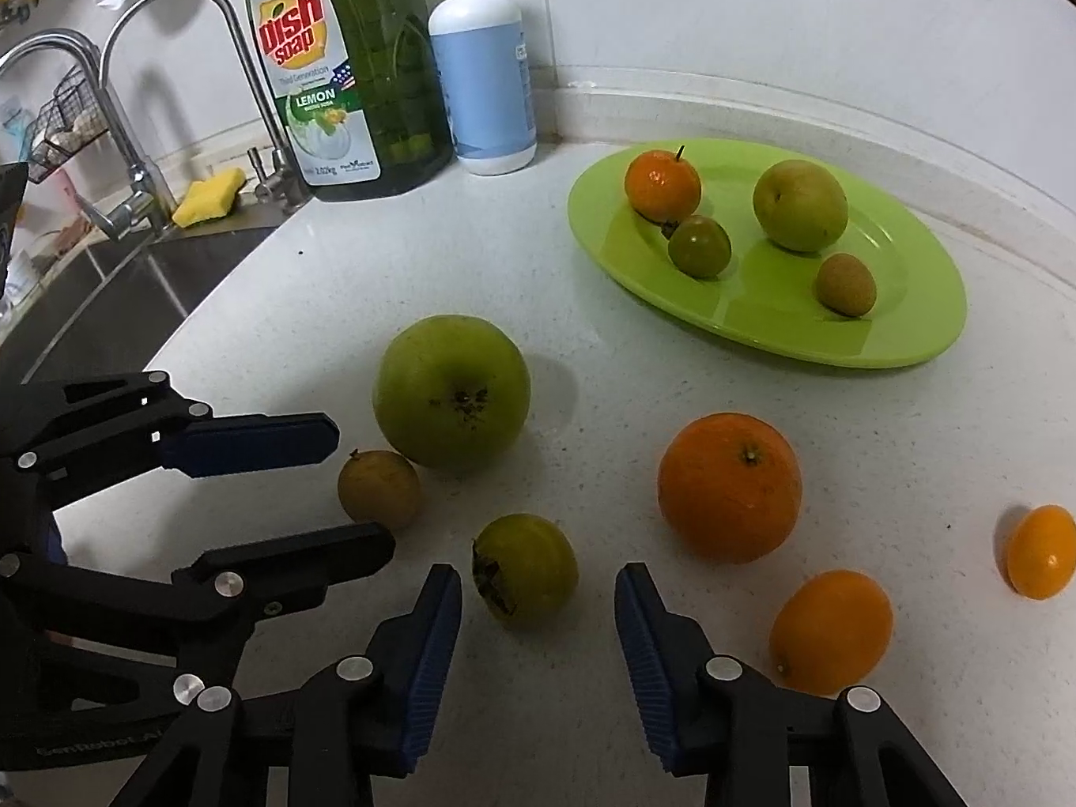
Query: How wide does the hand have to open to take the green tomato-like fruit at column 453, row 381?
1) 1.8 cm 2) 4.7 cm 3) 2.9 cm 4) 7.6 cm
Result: 2
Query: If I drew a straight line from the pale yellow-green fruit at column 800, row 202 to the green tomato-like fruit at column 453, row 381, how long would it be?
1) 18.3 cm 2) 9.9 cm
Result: 1
